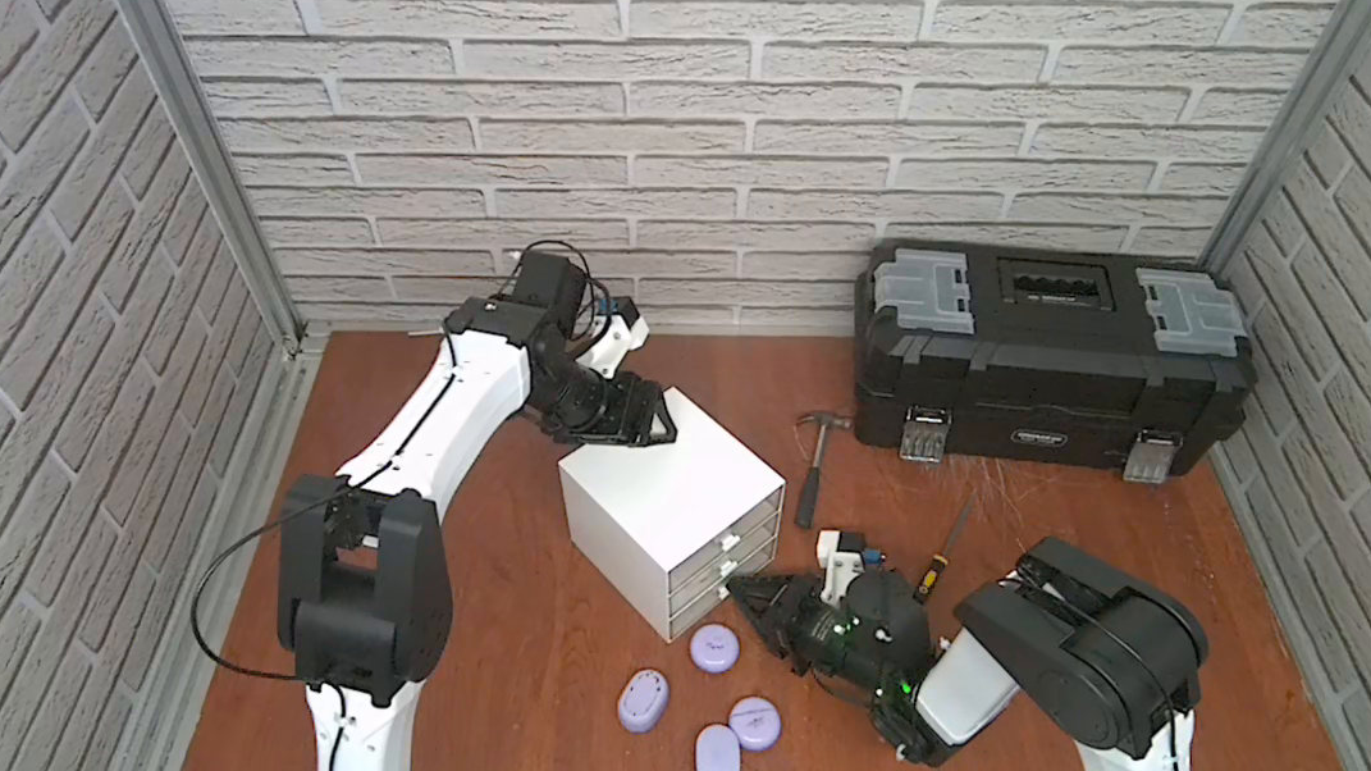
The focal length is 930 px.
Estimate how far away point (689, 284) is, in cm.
121.0
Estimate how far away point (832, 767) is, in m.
0.874
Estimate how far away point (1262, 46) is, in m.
0.959
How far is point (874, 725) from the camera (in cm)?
79.8
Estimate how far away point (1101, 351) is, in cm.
97.8
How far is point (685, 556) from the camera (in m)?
0.851
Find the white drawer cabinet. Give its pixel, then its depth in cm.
(677, 524), 87.1 cm
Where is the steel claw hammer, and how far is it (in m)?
(821, 423), 1.120 m
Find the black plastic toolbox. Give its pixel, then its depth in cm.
(1132, 365), 96.6 cm
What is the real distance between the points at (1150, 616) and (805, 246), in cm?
69.5
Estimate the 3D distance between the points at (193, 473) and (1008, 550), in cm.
91.6
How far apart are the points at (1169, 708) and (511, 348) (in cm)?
50.6
